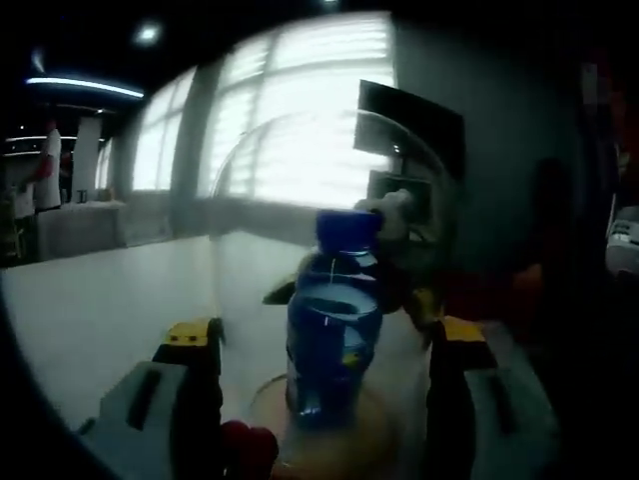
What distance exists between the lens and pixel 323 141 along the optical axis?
135.4cm

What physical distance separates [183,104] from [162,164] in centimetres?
83.3

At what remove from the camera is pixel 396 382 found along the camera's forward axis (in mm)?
226

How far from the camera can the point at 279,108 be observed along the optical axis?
57.62 inches

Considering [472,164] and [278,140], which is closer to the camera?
[472,164]

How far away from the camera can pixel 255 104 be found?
5.052ft

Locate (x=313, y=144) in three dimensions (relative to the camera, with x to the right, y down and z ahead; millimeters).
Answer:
(-83, -608, 1385)

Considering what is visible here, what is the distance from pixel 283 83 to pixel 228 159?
817mm

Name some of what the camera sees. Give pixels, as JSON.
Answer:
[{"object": "white table", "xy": [91, 310]}, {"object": "Mizone bottle", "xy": [335, 330]}, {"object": "clear glass dome cover", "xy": [249, 169]}]

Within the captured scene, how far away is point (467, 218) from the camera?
100.7 centimetres

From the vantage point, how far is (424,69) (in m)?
1.028

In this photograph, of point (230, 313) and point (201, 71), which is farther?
point (201, 71)

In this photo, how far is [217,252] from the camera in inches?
29.82

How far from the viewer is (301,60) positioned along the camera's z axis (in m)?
1.366

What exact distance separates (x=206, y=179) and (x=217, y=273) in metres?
1.583

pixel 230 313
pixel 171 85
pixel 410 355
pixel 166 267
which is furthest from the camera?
pixel 171 85

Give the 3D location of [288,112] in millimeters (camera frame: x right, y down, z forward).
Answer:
(-286, -925, 1437)

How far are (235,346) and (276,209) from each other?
129.3cm
